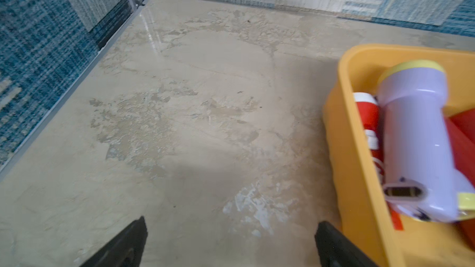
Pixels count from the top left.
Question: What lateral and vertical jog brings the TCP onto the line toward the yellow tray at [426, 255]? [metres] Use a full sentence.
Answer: Before approaching the yellow tray at [426, 255], the arm must first move 0.162 m right and 0.066 m down.

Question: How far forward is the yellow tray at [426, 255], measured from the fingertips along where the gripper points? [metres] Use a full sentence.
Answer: Projected onto the approach axis, the distance from the fingertips to the yellow tray at [426, 255] comes to 0.026 m.

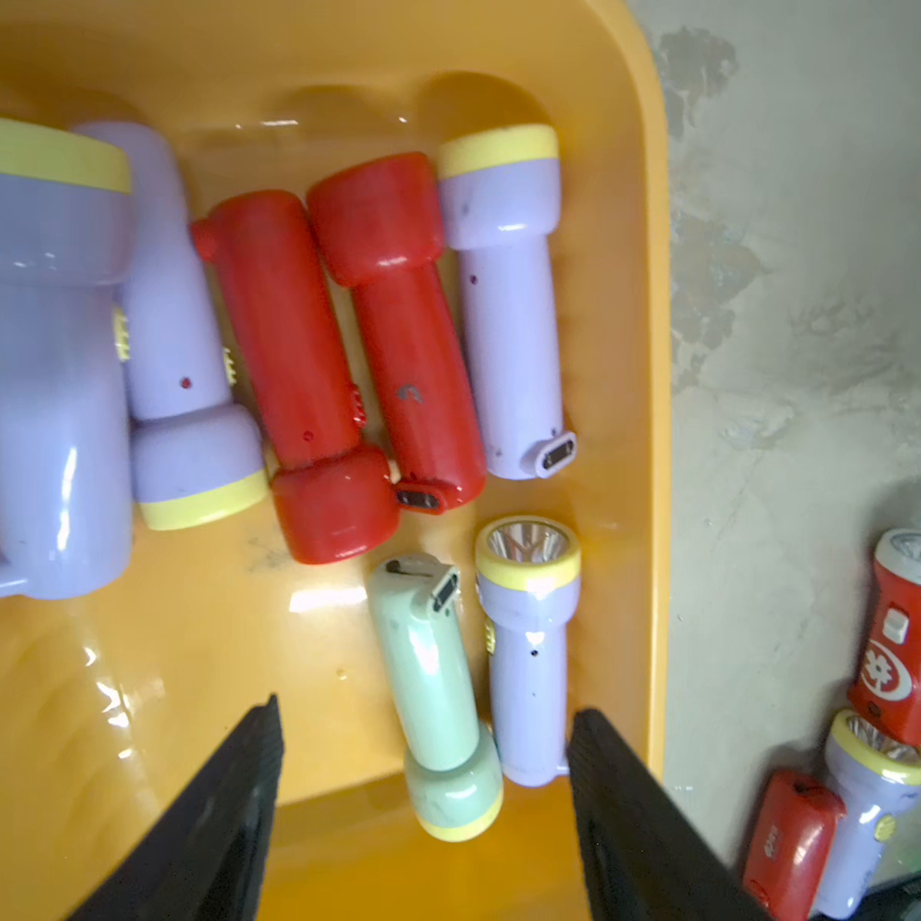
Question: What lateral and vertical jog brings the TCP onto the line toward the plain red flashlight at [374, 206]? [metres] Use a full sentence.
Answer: Before approaching the plain red flashlight at [374, 206], the arm must first move 0.019 m left and 0.078 m up.

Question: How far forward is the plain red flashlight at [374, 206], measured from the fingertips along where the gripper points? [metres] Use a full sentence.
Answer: Projected onto the approach axis, the distance from the fingertips to the plain red flashlight at [374, 206] comes to 0.118 m.

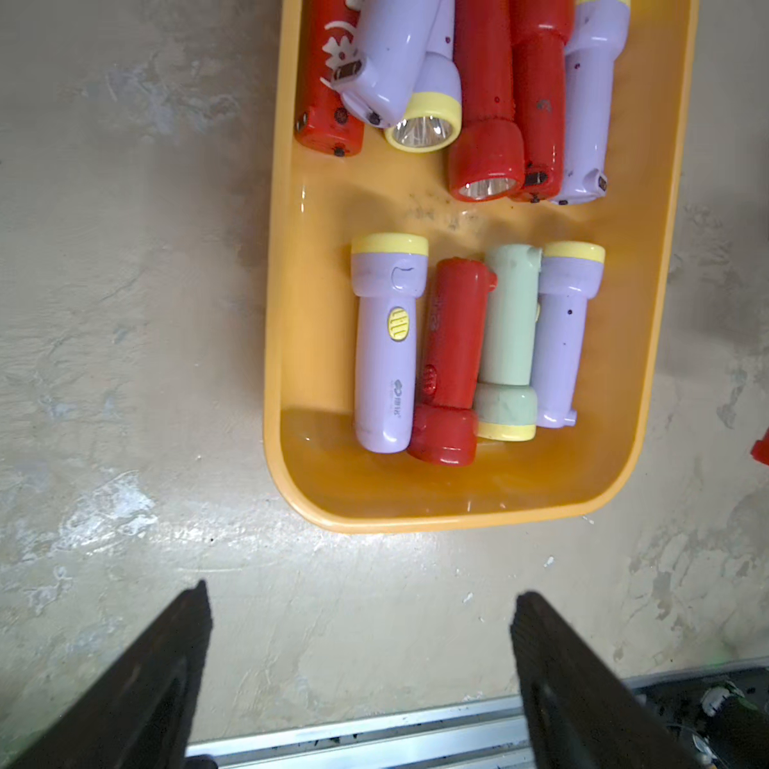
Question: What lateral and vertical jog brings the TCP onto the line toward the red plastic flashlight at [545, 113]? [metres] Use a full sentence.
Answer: Before approaching the red plastic flashlight at [545, 113], the arm must first move 0.111 m right and 0.103 m up.

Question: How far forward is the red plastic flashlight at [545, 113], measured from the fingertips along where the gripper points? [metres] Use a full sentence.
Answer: Projected onto the approach axis, the distance from the fingertips to the red plastic flashlight at [545, 113] comes to 0.244 m.

